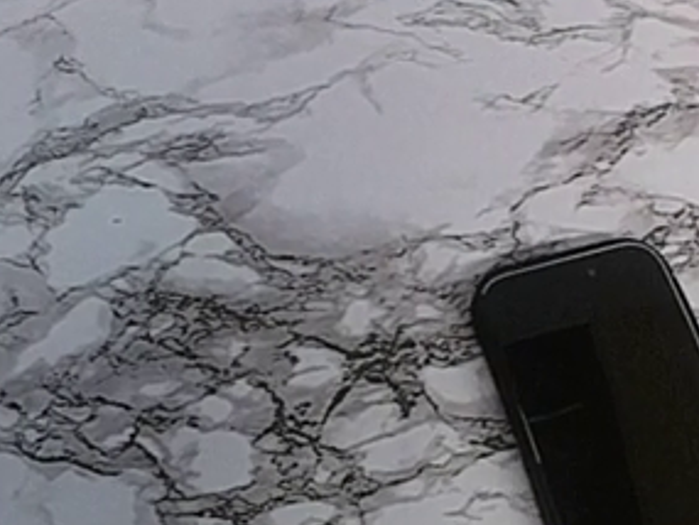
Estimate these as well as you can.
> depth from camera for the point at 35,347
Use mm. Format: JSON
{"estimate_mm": 278}
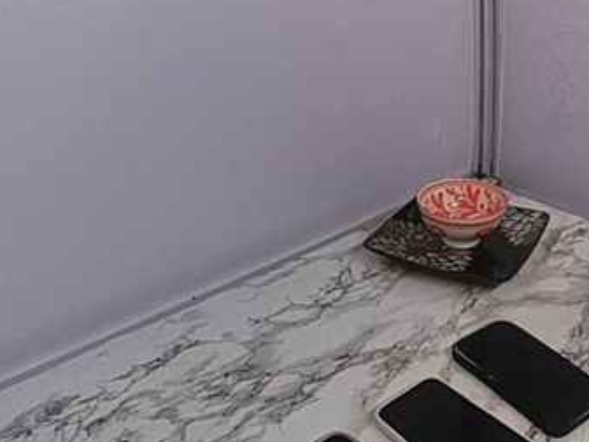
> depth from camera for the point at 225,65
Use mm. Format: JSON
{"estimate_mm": 657}
